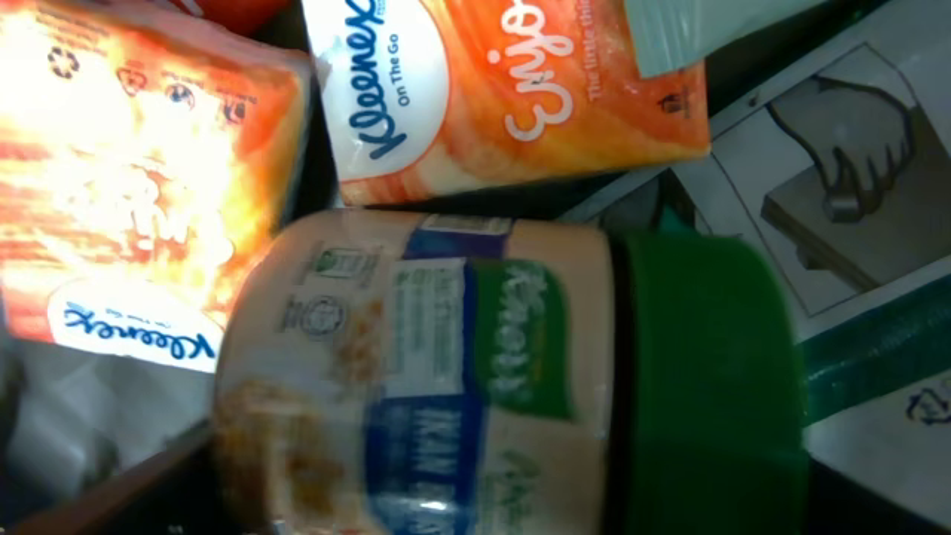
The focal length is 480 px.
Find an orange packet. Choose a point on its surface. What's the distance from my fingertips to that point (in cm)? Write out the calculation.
Where the fingertips would meet: pixel (475, 438), depth ≈ 9.5 cm
Orange packet: pixel (486, 91), depth ≈ 9.0 cm
Forward = object depth − fingertip depth = 9.0 − 9.5 = -0.5 cm
Right of the fingertips ≈ 0.2 cm
Down from the fingertips ≈ -6.7 cm
Total distance = √(forward² + right² + down²) = √((-0.5)² + 0.2² + (-6.7)²) = 6.7 cm
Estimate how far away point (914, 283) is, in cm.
10.6
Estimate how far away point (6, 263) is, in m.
0.10
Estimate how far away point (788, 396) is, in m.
0.06
